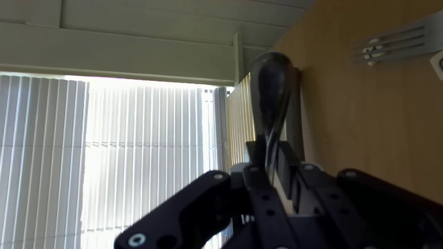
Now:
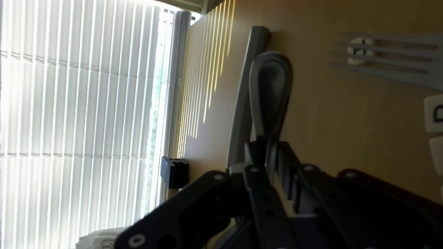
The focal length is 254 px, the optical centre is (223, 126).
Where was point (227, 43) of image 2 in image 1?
hidden
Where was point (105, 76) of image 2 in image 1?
[163, 150]
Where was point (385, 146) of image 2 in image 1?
[416, 105]
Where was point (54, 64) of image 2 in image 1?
[123, 146]
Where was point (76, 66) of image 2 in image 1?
[140, 145]
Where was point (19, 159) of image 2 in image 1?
[96, 235]
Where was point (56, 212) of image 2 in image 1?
out of view
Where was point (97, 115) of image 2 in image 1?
[158, 185]
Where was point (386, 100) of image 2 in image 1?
[404, 74]
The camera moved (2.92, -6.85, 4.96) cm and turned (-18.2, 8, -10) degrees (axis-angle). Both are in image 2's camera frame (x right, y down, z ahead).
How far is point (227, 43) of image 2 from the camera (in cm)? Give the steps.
Same point in image 1: hidden, so can't triangulate
Estimated depth ≈ 38.7 cm
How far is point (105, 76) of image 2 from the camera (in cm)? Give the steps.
Same point in image 1: (163, 150)
Lens distortion: small
Without the rotation = (163, 150) rotated by (18.2, -8, 10) degrees = (125, 53)
Parallax in y = 53 - 76 = -23 px
Pixels from centre = 53 - 126 = -73 px
Depth = (focal length × move down - pixels from centre × move ahead) / parallax = (254 × (-6.85) - (-73) × 4.96) / (-23) = (-1739.9 - (-362.08)) / (-23) = -1377.82 / (-23) = 59.9 cm
